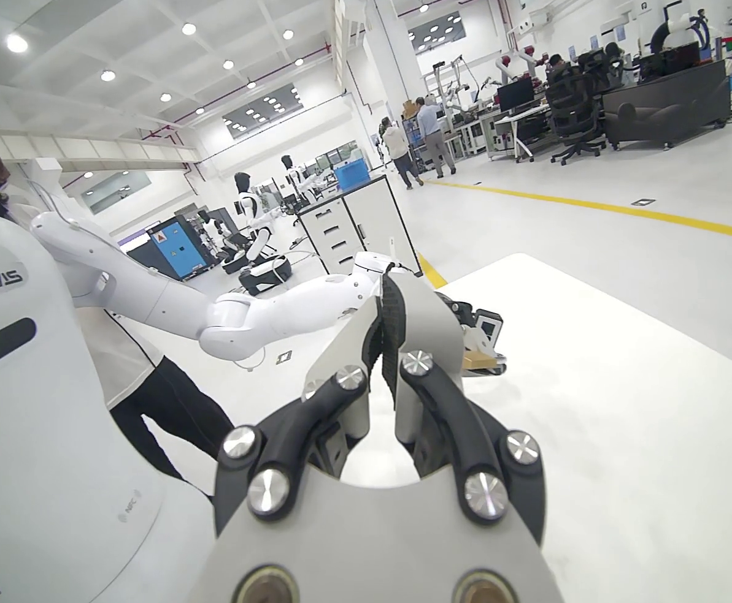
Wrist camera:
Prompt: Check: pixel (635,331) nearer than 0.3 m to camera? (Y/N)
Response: N

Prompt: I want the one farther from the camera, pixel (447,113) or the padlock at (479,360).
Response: pixel (447,113)

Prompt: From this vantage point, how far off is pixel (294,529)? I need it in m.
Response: approx. 0.061 m

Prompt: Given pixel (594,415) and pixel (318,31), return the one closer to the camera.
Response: pixel (594,415)

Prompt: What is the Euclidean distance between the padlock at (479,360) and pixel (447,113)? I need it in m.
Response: approx. 6.902 m

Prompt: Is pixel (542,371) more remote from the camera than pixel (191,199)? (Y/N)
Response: N

